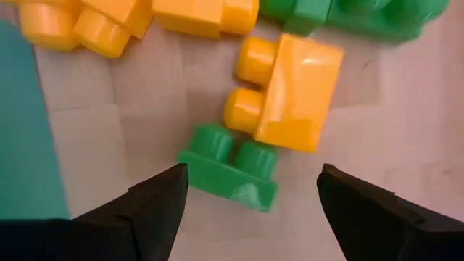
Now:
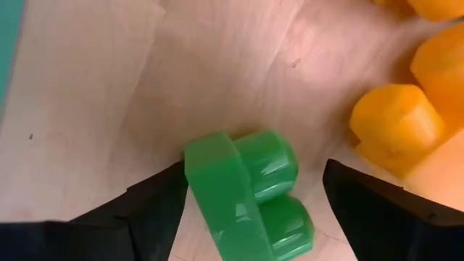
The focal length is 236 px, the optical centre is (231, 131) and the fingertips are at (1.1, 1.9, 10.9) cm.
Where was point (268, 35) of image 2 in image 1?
[175, 84]
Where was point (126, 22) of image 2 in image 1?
[99, 117]
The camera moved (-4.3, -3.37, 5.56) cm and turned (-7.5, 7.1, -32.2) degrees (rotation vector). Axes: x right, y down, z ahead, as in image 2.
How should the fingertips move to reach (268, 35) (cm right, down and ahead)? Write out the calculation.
Match in image 1: (175, 84)
Lens distortion: small
With the camera's turn undone = (175, 84) rotated by (7.5, -7.1, 32.2) degrees = (187, 17)
Parallax in x = 187 - 268 = -81 px
Pixels from centre = 187 - 231 = -44 px
Depth = (focal length × move right - pixels from centre × move ahead) / parallax = (236 × (-4.3) - (-44) × 5.56) / (-81) = (-1014.8 - (-244.64)) / (-81) = -770.16 / (-81) = 9.5 cm
Right of the camera = (x - centre x) × depth / focal length = (268 - 231) × 9.5 / 236 = 1.5 cm
Down from the camera = (y - centre y) × depth / focal length = (35 - 131) × 9.5 / 236 = -3.9 cm
From the fingertips = (right, down, depth) - fingertips = (1.5, -3.9, 9.5) - (1.1, 1.9, 10.9) = (0.4, -5.8, -1.4) cm
Between the fingers? no
